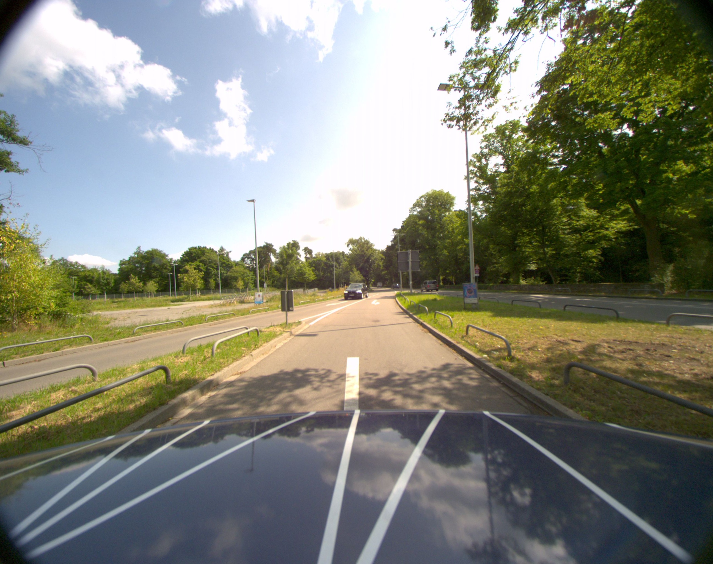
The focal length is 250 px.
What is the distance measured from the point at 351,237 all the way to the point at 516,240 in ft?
176

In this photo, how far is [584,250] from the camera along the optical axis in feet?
68.5

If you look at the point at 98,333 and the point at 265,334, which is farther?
the point at 98,333

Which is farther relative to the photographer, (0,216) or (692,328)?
(0,216)

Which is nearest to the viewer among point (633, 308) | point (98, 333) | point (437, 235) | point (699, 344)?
point (699, 344)

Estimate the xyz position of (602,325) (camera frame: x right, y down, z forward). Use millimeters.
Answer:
(6878, 1152, 7027)

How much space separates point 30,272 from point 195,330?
703 cm

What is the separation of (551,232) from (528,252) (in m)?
4.71

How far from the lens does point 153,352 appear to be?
7105 mm

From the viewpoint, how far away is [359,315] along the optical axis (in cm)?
1300

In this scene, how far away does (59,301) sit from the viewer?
12.3 m

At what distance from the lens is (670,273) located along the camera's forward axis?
15853 mm

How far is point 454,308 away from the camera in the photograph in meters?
12.3

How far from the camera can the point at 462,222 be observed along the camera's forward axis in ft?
105

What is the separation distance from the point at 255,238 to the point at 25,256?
11.3 m

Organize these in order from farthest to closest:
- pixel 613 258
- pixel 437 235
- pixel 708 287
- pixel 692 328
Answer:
pixel 437 235 → pixel 613 258 → pixel 708 287 → pixel 692 328

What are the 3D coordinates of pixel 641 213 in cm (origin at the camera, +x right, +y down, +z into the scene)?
(1753, -444, 1548)

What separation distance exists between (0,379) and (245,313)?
32.5 feet

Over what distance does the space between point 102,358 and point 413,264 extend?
80.8 feet

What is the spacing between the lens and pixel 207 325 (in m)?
11.5

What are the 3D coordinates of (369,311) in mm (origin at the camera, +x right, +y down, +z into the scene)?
(705, 1585, 15164)

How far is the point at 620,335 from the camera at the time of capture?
5.74 metres

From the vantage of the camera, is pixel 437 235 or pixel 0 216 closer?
pixel 0 216
